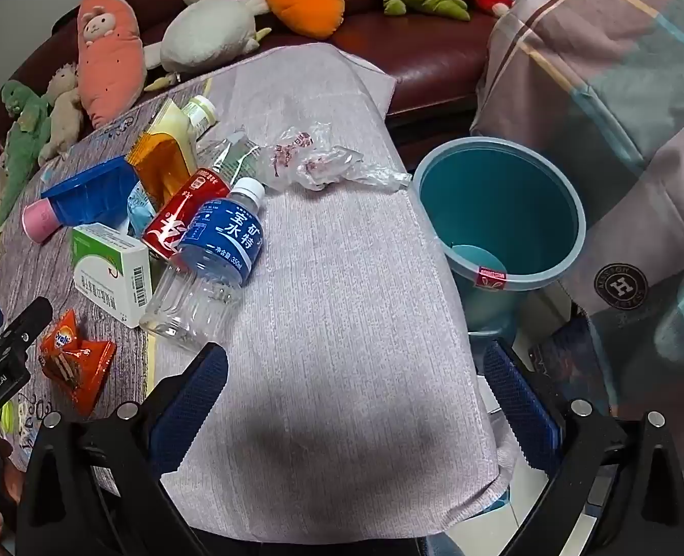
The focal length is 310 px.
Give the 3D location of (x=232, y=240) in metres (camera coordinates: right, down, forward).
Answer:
(-0.081, -0.027, 0.220)

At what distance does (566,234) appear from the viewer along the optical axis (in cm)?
33.0

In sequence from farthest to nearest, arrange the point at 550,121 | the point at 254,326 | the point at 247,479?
the point at 550,121
the point at 254,326
the point at 247,479

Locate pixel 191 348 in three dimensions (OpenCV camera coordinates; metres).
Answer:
(-0.124, 0.059, 0.232)

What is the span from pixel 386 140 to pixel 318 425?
0.973ft

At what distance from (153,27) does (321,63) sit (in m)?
0.832

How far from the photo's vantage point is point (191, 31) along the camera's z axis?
0.499 metres

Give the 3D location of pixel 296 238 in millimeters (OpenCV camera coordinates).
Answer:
(-40, -35, 272)

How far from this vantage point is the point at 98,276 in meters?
0.235

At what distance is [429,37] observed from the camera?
58.1 centimetres

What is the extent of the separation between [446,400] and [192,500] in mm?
208

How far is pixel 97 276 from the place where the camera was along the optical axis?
0.777ft

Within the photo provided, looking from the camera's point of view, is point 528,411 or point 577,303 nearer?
point 528,411

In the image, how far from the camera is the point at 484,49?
52.7 cm

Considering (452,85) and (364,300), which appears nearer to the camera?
(364,300)

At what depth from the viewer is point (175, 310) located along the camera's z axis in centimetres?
18.6

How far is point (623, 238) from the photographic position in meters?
0.254

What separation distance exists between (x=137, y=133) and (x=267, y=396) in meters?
0.532

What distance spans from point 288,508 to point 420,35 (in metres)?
0.903

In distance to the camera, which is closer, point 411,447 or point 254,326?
point 411,447

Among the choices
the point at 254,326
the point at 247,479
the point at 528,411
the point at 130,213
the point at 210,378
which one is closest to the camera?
the point at 528,411

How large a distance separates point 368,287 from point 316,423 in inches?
4.29

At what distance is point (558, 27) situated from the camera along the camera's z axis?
0.826ft
